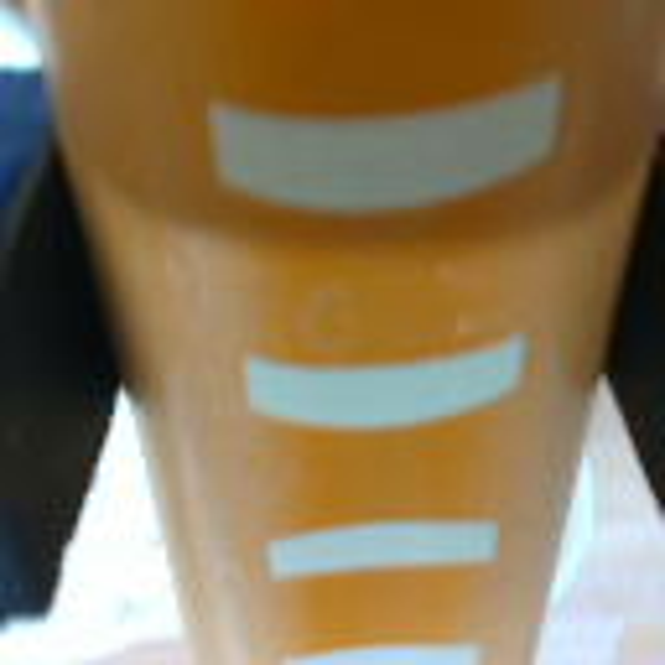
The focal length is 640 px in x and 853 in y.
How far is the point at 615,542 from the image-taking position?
1.022ft

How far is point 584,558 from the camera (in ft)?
1.04

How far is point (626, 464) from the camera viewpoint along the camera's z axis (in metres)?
0.29

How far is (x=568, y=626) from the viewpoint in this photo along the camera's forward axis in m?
0.34

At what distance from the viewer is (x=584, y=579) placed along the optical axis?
12.80 inches

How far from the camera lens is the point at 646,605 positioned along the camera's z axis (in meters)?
0.34

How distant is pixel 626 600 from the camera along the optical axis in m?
0.33

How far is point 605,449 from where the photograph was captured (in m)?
0.28
